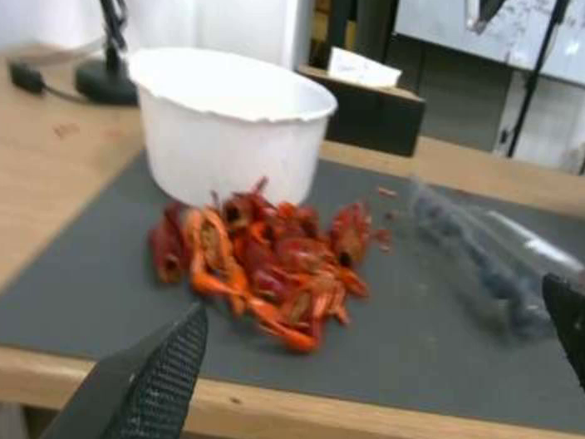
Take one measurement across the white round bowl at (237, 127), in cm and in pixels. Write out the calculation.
True size ≈ 19.2 cm
Opposite edges: (144, 127), (325, 127)
Apparent size = 325 - 144 = 181 px
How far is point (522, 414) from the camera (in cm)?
30.3
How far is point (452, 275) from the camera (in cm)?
43.9
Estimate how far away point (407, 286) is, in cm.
40.7
